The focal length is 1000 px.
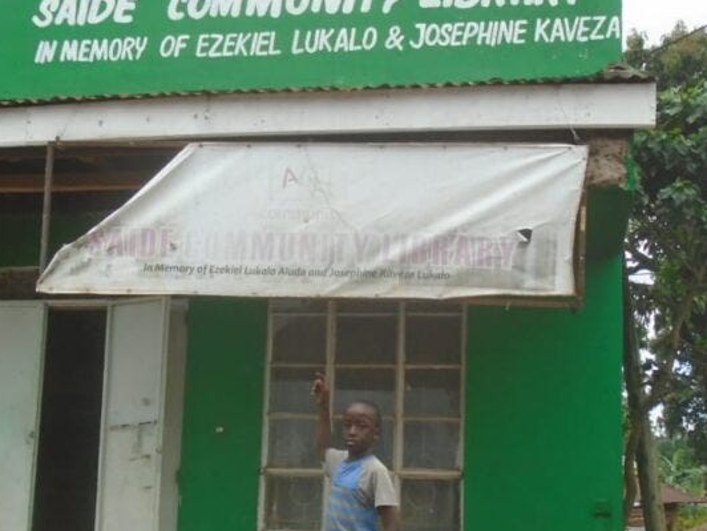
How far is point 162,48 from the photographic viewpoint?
593cm

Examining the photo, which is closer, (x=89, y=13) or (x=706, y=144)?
(x=89, y=13)

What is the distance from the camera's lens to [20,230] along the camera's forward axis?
20.4 ft

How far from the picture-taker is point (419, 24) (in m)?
5.70

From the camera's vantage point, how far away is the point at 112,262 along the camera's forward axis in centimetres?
447

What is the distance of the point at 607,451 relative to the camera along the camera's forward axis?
5.28 meters

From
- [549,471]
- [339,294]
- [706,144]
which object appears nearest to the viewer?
[339,294]

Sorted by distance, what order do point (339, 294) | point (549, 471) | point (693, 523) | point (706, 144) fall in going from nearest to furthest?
point (339, 294) → point (549, 471) → point (706, 144) → point (693, 523)

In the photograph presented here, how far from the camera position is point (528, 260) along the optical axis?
4.24m

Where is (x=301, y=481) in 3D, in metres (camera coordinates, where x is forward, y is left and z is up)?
(5.58, 0.29, -1.21)

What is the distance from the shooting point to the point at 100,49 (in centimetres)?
602

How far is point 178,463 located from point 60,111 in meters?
2.05

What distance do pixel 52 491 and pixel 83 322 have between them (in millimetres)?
1348

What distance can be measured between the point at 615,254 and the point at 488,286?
5.09 feet

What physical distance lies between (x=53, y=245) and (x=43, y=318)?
45cm

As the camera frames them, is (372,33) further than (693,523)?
No

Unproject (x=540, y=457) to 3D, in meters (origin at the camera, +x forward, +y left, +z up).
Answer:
(5.35, -1.01, -1.03)

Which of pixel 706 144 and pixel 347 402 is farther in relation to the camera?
pixel 706 144

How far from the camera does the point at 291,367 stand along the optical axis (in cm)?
574

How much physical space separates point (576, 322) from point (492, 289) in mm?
1402

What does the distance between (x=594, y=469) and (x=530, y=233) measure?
5.47ft

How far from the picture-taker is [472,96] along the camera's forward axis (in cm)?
462

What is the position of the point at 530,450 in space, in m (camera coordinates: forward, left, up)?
(5.37, -0.96, -1.00)
